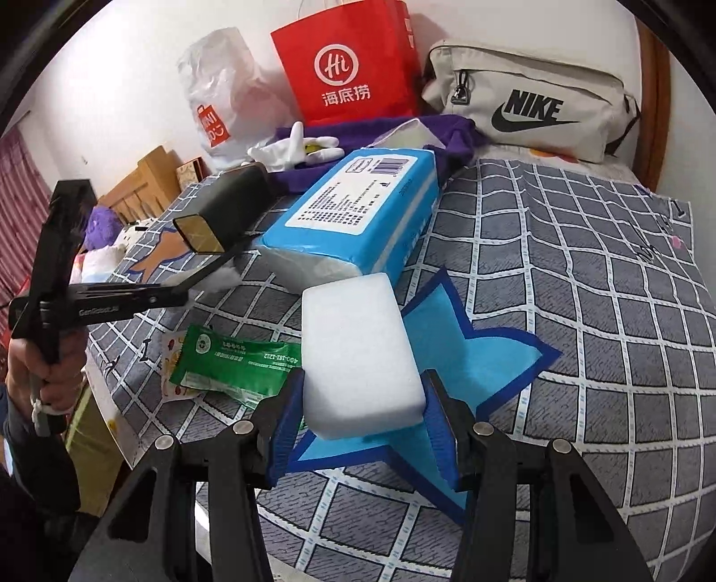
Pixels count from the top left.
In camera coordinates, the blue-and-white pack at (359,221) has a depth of 16.8 cm.
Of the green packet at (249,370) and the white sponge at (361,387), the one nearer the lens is the white sponge.
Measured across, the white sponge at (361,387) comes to 4.6 cm.
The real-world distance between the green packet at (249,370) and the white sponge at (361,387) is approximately 10.5 cm.
